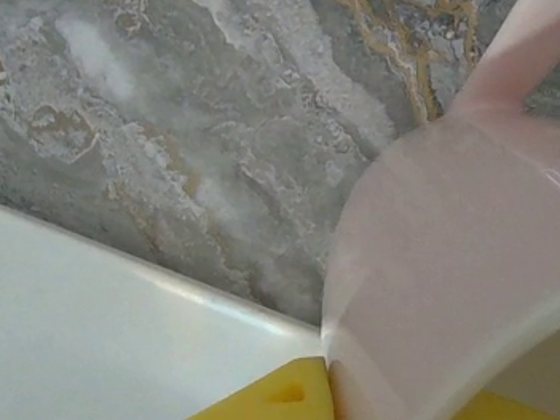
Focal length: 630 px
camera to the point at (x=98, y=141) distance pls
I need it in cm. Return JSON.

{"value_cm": 19.7}

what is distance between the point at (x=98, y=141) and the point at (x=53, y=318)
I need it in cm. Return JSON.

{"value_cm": 5.5}

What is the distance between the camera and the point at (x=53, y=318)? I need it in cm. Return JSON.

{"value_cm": 20.1}

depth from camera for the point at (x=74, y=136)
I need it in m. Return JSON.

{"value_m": 0.199}

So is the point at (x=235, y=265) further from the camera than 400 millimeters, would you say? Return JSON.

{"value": false}

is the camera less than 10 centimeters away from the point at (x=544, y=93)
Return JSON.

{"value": false}

